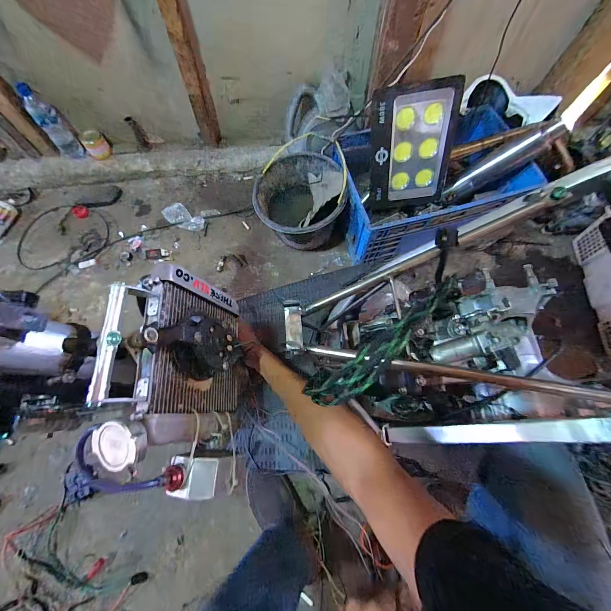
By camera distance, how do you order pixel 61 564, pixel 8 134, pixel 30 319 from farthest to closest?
pixel 8 134
pixel 61 564
pixel 30 319

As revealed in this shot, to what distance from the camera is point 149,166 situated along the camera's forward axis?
1.080 m

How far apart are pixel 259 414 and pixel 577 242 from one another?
1.181 metres

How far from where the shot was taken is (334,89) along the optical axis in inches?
34.21

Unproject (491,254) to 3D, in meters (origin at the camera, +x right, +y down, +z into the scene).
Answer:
(0.668, -0.183, 1.033)

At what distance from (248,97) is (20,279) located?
987mm

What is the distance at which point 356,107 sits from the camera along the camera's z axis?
941 mm

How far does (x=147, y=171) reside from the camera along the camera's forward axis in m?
1.089

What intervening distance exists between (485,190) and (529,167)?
117 mm

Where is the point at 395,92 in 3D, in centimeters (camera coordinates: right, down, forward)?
(23.1, -54.5, 73.9)

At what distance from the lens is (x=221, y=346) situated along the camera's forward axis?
0.399m

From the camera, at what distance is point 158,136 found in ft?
3.400

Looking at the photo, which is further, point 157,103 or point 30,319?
point 157,103

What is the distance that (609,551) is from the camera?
35.7cm

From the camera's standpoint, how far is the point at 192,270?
929 mm

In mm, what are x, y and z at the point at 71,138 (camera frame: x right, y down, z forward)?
(-787, -563, 970)

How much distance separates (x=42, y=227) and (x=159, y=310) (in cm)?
100.8

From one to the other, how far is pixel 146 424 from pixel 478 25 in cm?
131.7

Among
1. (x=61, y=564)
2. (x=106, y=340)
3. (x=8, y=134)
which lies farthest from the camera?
(x=8, y=134)

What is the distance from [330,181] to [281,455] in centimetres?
78.6

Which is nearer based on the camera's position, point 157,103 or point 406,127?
point 406,127

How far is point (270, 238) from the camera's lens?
40.76 inches

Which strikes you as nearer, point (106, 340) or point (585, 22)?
point (106, 340)
